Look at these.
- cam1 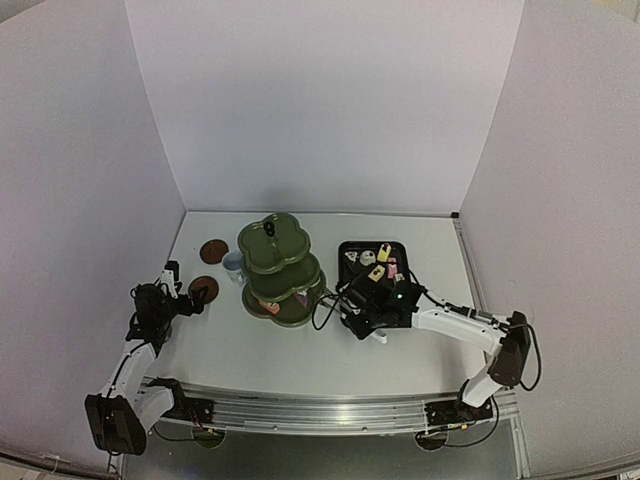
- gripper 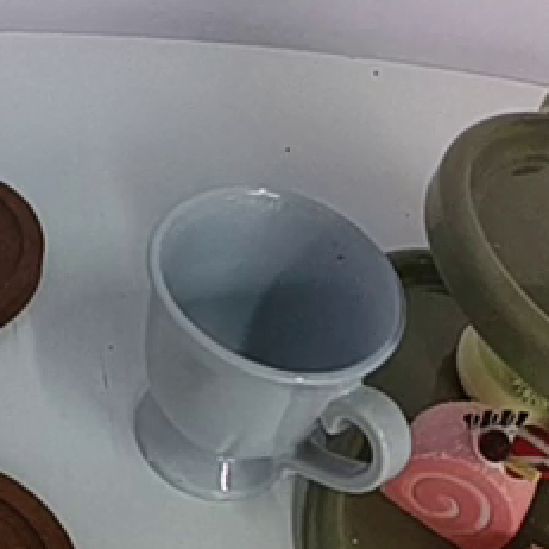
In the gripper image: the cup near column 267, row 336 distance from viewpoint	12 inches.
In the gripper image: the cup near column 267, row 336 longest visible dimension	5 inches.
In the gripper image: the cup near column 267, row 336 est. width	3 inches.
